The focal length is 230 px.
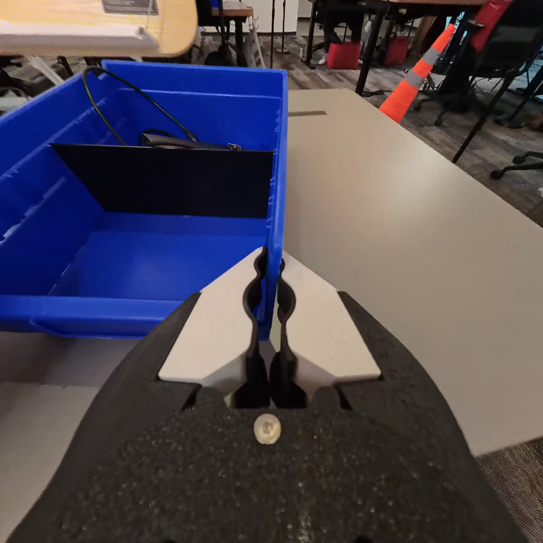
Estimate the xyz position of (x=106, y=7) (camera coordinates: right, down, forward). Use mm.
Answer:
(-222, -355, 306)

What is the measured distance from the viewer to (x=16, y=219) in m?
0.175

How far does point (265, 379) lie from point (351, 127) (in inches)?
19.91

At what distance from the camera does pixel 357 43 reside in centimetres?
326.0

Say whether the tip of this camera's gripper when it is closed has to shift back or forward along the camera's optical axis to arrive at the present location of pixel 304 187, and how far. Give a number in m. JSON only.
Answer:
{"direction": "forward", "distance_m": 0.177}

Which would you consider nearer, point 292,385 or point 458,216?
point 292,385

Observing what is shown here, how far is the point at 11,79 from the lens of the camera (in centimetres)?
203.2

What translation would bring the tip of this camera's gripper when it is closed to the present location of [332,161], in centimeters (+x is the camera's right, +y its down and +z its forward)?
(10.1, -16.7, 22.4)

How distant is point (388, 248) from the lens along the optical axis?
0.843ft

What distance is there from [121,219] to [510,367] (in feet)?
1.260

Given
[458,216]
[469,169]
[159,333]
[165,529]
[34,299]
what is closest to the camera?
[165,529]

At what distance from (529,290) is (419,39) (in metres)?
6.247

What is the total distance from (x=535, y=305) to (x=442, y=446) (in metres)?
0.269

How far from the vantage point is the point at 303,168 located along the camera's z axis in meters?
0.361

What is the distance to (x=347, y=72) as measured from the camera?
3.374 metres

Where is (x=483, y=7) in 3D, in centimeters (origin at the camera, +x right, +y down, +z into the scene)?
(164.4, -204.5, 176.7)

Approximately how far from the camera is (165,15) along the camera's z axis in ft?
1.054

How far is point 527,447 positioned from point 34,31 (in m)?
1.460

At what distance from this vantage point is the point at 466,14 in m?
2.090

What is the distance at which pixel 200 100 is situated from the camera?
0.280 m

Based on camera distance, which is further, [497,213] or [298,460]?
[497,213]

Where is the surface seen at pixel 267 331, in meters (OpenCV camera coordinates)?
(-0.002, 0.038, 0.143)

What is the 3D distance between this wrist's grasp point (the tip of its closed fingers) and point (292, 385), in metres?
0.101

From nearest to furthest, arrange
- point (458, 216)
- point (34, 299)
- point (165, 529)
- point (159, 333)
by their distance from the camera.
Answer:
point (165, 529), point (159, 333), point (34, 299), point (458, 216)

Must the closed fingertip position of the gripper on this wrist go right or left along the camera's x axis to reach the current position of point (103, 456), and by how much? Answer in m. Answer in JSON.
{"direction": "left", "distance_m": 0.035}

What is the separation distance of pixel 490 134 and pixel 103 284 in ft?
10.327

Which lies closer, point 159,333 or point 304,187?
point 159,333
